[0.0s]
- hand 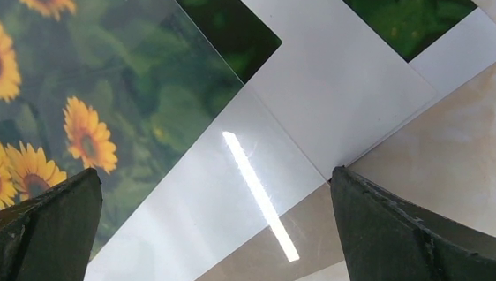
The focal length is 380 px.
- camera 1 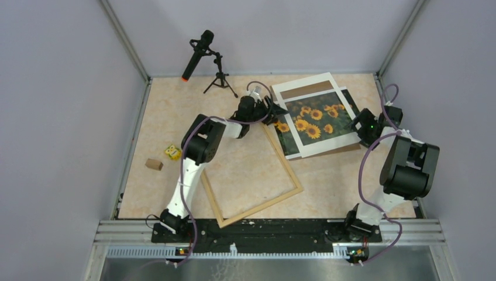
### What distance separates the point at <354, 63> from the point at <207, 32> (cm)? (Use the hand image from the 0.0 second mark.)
5.9

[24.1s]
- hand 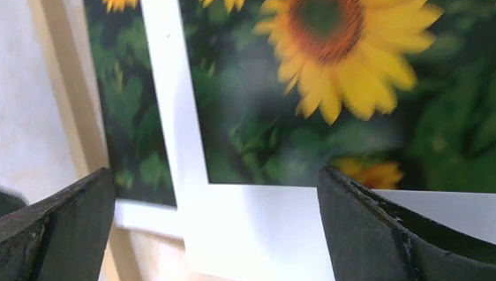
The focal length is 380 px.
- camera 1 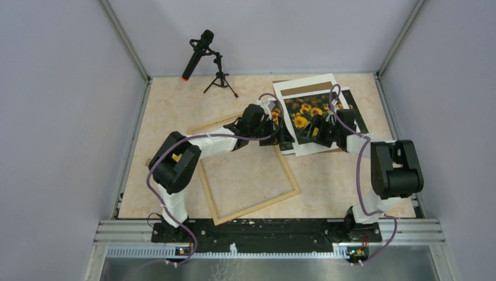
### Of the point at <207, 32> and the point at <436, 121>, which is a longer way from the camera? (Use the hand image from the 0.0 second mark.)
point at <207, 32>

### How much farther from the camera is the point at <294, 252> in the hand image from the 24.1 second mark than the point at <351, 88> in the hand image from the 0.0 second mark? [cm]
3.6

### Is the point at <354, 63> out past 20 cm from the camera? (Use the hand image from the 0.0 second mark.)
no

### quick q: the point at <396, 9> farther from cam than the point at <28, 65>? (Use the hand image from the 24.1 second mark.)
no

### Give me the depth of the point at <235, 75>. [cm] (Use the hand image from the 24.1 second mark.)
16.9

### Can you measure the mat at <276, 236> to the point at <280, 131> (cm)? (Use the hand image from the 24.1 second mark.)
4.9

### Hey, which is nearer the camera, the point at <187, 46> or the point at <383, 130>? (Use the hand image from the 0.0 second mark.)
point at <383, 130>

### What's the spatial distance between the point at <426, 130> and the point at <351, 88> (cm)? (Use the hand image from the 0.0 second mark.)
2.8

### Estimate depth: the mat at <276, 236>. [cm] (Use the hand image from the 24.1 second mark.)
17.5

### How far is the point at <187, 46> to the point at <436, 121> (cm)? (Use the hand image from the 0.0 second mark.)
9.9

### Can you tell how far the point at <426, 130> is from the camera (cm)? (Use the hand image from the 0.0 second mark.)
13.1

